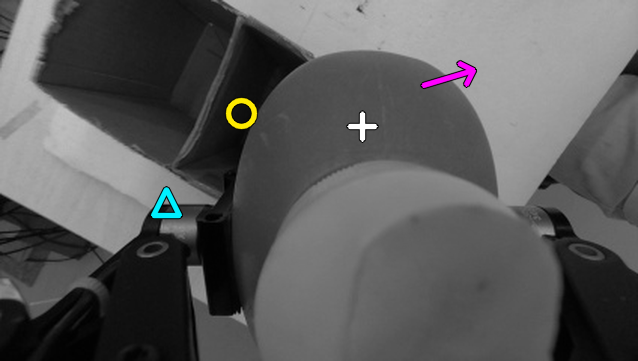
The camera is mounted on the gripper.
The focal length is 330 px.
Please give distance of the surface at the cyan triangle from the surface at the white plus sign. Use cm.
roughly 36.0 centimeters
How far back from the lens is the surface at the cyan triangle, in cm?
roughly 38.0 centimeters
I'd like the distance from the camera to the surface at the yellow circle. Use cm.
roughly 28.2 centimeters
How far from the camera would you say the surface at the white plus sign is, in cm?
roughly 7.6 centimeters
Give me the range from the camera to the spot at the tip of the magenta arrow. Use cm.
roughly 33.2 centimeters
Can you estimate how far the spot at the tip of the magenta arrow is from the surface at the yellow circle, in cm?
roughly 23.6 centimeters
